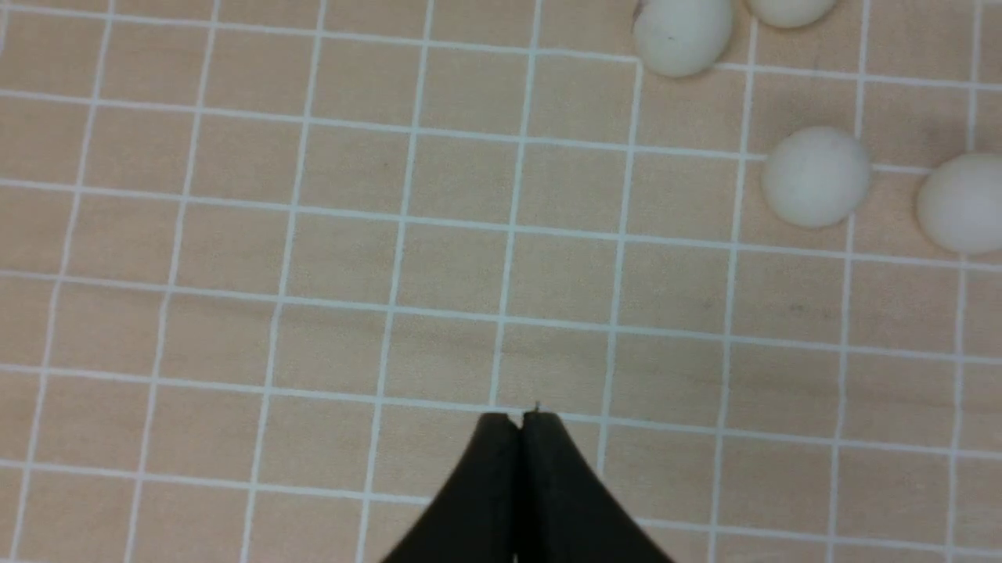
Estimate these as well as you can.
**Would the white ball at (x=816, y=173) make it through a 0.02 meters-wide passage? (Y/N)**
N

